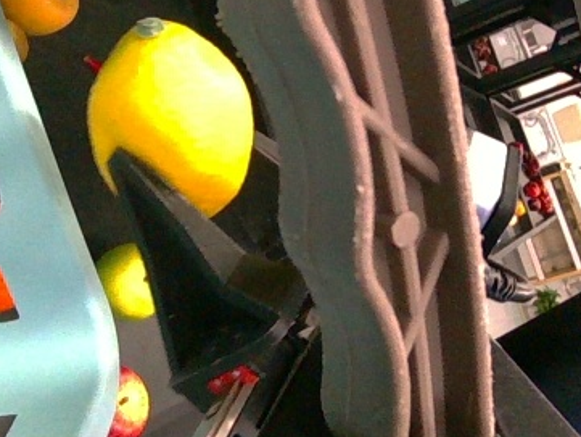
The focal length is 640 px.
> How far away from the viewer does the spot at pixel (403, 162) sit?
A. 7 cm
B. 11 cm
A
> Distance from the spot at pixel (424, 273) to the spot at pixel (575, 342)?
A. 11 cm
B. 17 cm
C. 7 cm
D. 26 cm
B
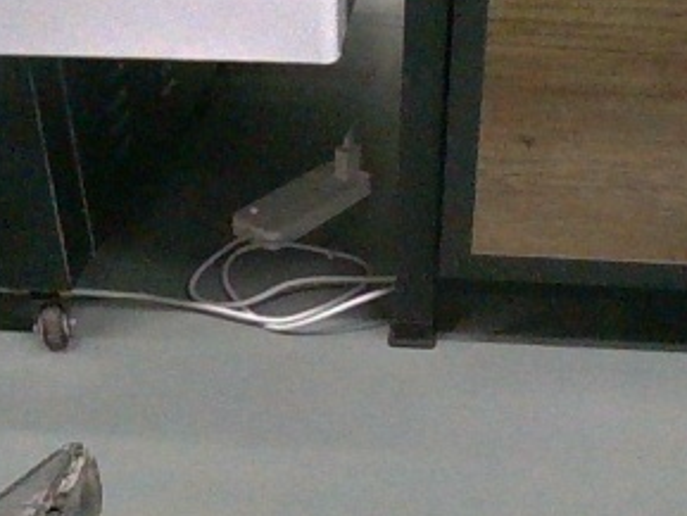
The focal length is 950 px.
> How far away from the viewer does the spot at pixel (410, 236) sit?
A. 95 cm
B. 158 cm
A
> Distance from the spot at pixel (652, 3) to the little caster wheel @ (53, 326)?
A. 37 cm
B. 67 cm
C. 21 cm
B
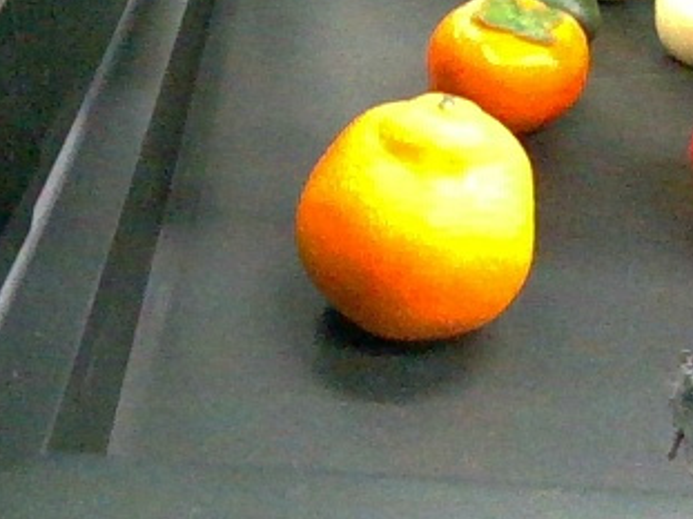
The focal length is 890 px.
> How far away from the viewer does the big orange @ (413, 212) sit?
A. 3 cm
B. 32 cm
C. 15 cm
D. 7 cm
B
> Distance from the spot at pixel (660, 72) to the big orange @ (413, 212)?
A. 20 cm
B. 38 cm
B
